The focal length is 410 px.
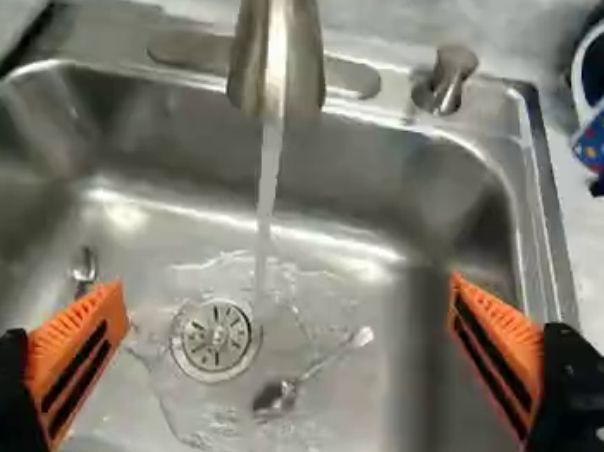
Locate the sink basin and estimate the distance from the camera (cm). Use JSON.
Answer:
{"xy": [406, 280], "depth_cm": 56.6}

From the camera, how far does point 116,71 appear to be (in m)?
0.432

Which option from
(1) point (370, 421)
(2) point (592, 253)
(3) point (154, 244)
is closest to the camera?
(2) point (592, 253)

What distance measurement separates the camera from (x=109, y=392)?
0.494 meters

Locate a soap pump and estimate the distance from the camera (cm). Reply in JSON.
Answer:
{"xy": [448, 79], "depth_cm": 41.8}

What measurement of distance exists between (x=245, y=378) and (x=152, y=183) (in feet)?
0.947

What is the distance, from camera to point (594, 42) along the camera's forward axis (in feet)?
1.248

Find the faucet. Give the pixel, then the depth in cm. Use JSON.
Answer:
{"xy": [276, 26], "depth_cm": 19.2}

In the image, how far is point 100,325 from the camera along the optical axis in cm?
15.9

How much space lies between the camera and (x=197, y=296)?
55.0 cm

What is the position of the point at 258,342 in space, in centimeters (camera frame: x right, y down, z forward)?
(-5.6, 15.0, 53.8)

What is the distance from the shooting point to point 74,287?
0.529m

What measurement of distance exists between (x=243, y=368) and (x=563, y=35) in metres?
0.539

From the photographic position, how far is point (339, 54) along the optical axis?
1.567 ft

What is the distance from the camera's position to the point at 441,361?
0.459m

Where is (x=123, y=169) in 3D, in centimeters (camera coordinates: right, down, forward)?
(-24.7, -7.8, 55.4)

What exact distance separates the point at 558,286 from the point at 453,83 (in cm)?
21.6

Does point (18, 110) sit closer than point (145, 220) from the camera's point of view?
Yes

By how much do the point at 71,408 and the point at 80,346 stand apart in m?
0.020

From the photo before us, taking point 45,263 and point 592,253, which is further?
point 45,263
